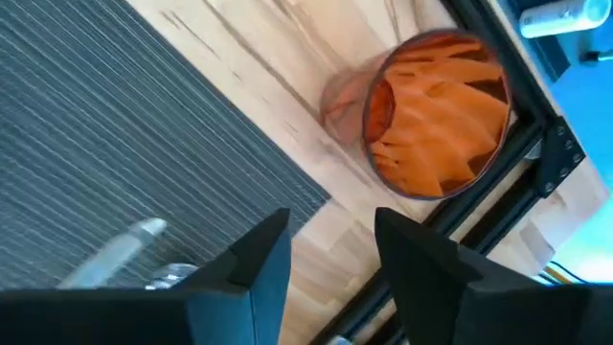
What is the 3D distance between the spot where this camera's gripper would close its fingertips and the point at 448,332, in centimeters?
5.2

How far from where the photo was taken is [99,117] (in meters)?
0.222

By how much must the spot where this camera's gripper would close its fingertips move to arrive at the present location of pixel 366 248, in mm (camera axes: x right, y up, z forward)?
(51, -59, 205)

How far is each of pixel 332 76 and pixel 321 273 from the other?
18.8cm

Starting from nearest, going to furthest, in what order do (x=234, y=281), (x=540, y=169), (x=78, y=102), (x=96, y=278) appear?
(x=234, y=281)
(x=78, y=102)
(x=96, y=278)
(x=540, y=169)

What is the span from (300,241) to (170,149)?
14.0 cm

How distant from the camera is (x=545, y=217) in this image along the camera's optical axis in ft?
1.139

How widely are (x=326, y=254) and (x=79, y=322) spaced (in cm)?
28.3

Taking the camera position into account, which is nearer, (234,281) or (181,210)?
(234,281)

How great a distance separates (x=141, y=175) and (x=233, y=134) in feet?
0.255

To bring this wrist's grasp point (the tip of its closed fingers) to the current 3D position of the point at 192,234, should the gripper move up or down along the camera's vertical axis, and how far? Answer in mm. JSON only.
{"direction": "down", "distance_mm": 35}

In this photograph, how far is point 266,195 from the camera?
271 mm

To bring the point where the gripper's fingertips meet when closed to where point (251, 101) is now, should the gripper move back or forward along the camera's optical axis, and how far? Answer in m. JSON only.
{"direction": "forward", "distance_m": 0.136}

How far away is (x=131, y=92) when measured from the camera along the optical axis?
8.77 inches

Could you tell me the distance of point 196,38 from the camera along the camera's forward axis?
0.733ft

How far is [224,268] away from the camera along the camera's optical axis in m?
0.064

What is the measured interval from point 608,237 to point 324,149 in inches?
17.79

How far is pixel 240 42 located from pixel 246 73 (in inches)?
0.87

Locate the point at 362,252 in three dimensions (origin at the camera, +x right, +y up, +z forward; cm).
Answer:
(5.8, -8.2, 31.4)

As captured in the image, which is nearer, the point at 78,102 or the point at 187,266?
the point at 78,102

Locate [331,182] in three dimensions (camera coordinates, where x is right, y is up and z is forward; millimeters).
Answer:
(24, -10, 283)

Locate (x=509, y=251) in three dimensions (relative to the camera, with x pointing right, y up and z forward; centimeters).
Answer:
(22.9, -9.0, 34.6)

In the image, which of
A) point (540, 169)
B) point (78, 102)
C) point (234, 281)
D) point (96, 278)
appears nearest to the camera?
point (234, 281)

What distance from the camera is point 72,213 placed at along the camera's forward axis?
9.29 inches

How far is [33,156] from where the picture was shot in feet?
0.718

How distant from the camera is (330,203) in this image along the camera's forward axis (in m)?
0.290
